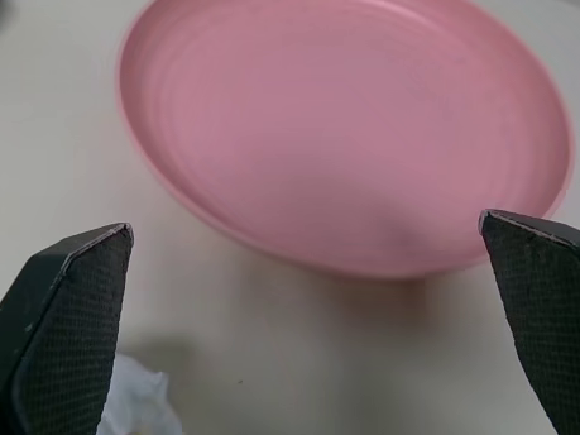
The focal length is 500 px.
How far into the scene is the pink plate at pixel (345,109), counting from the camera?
Approx. 23.7 cm
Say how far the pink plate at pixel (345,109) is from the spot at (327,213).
Approx. 6.6 cm
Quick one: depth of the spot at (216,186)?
Approx. 19.5 cm
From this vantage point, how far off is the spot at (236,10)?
Approx. 25.8 cm
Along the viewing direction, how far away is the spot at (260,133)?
Approx. 21.9 cm
